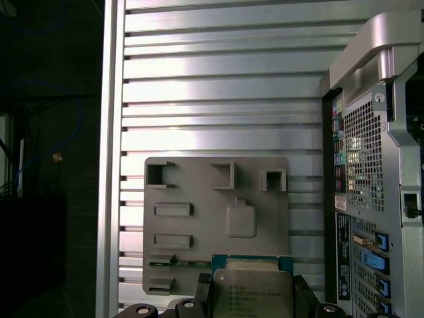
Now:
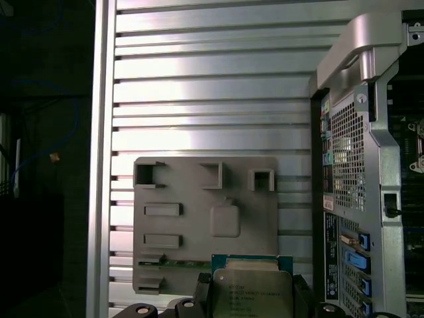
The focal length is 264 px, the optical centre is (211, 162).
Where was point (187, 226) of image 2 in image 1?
[197, 226]
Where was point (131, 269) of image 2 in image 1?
[141, 269]
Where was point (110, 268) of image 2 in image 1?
[120, 269]
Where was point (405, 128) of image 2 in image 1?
[418, 128]
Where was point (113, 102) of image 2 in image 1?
[122, 102]
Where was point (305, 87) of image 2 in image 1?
[315, 87]
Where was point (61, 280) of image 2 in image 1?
[64, 280]
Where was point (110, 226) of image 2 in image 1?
[119, 226]
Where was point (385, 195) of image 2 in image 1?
[405, 195]
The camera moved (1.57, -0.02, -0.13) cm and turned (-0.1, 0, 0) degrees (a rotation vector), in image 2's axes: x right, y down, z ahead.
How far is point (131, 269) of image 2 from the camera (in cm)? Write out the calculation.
In image 1: (141, 269)
Lens distortion: small
Without the rotation = (141, 269) rotated by (0.1, 0, 0) degrees = (141, 268)
Shift in x = 141 - 131 = 10 px
Pixels from centre = 141 - 211 = -70 px
Depth = (focal length * move right - pixels from centre * move ahead) / shift = (264 * 1.57 - (-70) * (-0.13)) / 10 = (414.48 - 9.1) / 10 = 405.38 / 10 = 40.5 cm
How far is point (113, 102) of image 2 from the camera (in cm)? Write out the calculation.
In image 1: (122, 102)
Lens distortion: small
Without the rotation = (122, 102) rotated by (0.1, 0, 0) degrees = (122, 102)
Shift in x = 122 - 113 = 9 px, too small to triangulate
Estimated depth: about 42.9 cm
